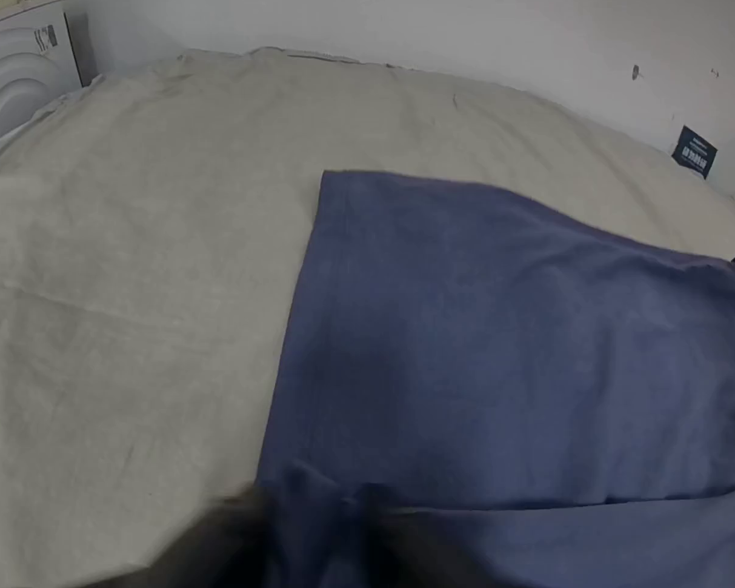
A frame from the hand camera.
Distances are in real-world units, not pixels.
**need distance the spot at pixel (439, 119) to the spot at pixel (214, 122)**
10.3 inches

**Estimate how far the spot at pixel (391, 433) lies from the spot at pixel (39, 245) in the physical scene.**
11.1 inches

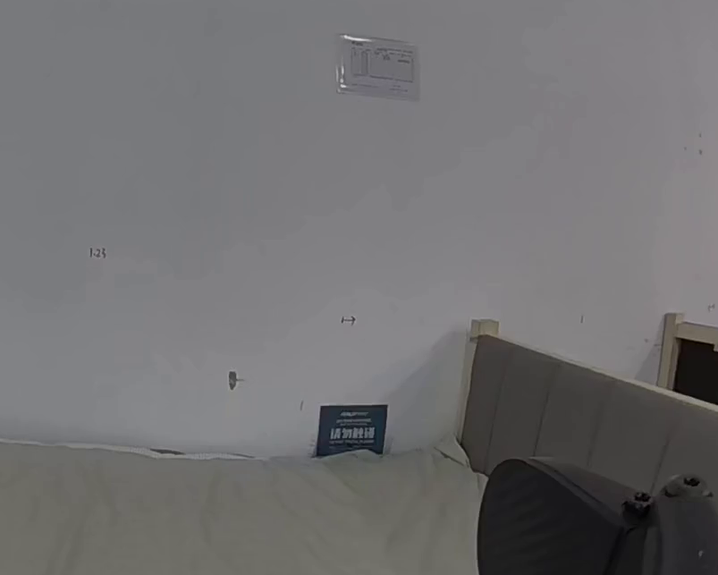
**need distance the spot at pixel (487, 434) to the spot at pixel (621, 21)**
56.0 inches

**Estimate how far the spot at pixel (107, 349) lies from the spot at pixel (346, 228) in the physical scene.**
25.6 inches

